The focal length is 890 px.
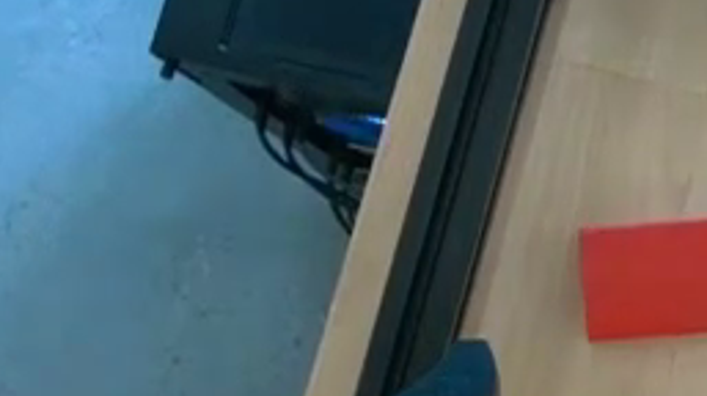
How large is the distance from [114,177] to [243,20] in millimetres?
596

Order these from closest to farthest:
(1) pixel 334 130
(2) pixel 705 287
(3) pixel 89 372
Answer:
(2) pixel 705 287 → (1) pixel 334 130 → (3) pixel 89 372

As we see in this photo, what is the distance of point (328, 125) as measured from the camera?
0.801 metres

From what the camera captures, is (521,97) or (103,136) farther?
(103,136)

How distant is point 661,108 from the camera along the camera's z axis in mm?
245

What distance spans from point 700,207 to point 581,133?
4.0 cm

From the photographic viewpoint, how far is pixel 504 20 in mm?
249

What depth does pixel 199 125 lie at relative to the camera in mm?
1198

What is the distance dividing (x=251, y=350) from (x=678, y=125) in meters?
0.931

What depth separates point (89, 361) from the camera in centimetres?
117.7

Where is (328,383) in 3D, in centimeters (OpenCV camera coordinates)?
(-0.6, 5.0, 24.7)

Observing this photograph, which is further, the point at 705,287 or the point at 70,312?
the point at 70,312

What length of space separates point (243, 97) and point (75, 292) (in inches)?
20.99

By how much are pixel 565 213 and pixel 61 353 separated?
1044mm

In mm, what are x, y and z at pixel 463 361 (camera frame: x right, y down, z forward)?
(12, 18, 99)

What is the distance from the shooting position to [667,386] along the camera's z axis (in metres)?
0.231

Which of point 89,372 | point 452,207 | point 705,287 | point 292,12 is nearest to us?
point 705,287

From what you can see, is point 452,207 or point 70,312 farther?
point 70,312

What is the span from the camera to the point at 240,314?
1.138 metres

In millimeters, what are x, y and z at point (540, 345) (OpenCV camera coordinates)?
(52, 41, 242)

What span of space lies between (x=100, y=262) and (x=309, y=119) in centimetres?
49.4

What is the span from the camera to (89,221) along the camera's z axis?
121.2 centimetres

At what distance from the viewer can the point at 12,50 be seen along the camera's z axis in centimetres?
128.5
